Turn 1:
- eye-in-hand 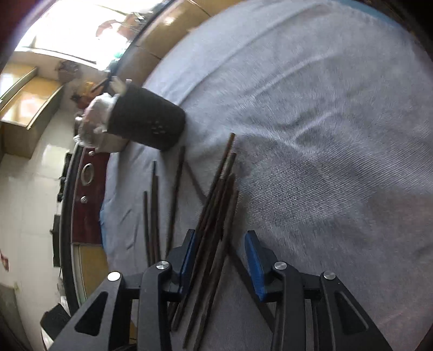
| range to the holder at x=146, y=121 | 18.1 centimetres |
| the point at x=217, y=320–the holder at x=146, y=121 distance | 24.2 centimetres |
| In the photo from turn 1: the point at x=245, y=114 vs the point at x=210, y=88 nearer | the point at x=245, y=114 |
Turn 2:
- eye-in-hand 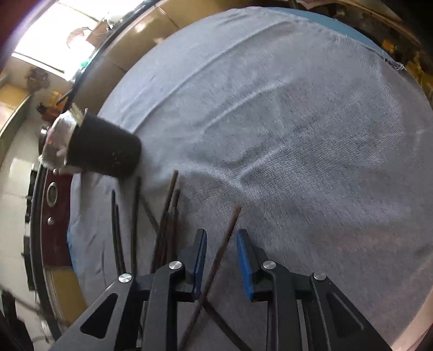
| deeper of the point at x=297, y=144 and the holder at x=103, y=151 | the holder at x=103, y=151 |
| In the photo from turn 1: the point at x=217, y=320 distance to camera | 13.0 centimetres |
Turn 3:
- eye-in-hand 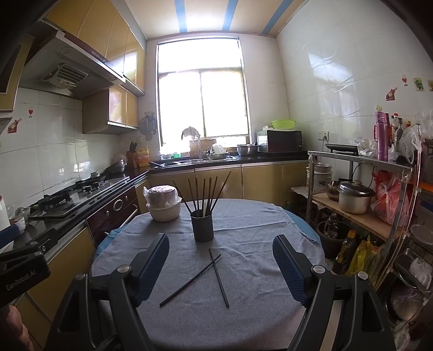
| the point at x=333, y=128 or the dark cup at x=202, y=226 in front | the dark cup at x=202, y=226 |
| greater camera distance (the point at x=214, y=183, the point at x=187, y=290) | the point at x=214, y=183 |
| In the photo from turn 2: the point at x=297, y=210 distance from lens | 11.2 centimetres |
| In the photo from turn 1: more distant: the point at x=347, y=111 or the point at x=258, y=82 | the point at x=258, y=82 |
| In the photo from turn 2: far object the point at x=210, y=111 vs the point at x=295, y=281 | the point at x=210, y=111 |
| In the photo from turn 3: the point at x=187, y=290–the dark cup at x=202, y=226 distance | 24.5 centimetres |
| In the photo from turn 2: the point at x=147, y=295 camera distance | 6.2 centimetres |
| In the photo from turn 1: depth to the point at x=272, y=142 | 12.8 centimetres |
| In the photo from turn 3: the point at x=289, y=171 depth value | 155.6 centimetres |
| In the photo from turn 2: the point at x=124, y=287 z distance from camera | 5.7 centimetres |
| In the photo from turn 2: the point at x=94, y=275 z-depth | 25.6 centimetres |
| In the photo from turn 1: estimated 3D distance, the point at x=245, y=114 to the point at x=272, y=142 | 4.6 centimetres |
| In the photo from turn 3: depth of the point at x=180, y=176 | 146.9 centimetres |
